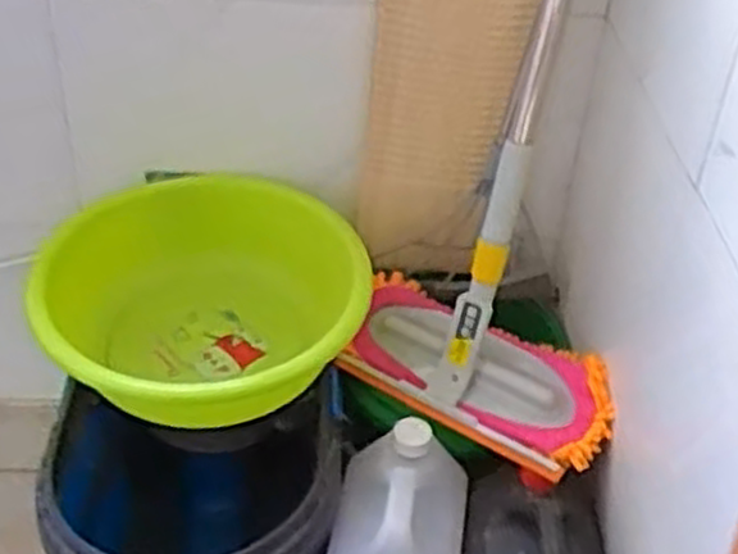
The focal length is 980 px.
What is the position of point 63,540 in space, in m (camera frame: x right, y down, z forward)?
(-0.289, 0.250, 0.944)

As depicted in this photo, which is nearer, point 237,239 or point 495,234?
point 495,234

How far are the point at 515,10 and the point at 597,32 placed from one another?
0.093 meters

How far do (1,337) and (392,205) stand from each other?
575 millimetres

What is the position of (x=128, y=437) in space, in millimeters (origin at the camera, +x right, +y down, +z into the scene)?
(-269, 180, 1114)

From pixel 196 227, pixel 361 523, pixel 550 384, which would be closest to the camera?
pixel 361 523

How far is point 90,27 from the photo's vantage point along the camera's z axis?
1.056 meters

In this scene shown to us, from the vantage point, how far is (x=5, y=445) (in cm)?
135.1

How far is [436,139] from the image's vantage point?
111.4 centimetres

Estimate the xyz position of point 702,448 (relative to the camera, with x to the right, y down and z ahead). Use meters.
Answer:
(0.347, 0.178, 1.008)

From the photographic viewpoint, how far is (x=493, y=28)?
1.035 meters

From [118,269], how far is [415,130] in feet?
1.244

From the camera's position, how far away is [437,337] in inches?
42.16

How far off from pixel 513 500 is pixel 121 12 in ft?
2.142

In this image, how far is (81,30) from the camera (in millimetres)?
1060

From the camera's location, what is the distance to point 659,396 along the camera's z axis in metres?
1.039

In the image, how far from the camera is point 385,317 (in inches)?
43.51

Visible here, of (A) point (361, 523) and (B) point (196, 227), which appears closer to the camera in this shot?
(A) point (361, 523)

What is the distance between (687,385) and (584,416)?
0.121 m

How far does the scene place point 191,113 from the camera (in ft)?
3.642

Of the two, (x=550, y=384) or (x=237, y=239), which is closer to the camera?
(x=550, y=384)

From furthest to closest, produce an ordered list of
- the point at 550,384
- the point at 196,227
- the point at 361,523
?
the point at 196,227 > the point at 550,384 > the point at 361,523

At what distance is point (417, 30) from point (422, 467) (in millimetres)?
460
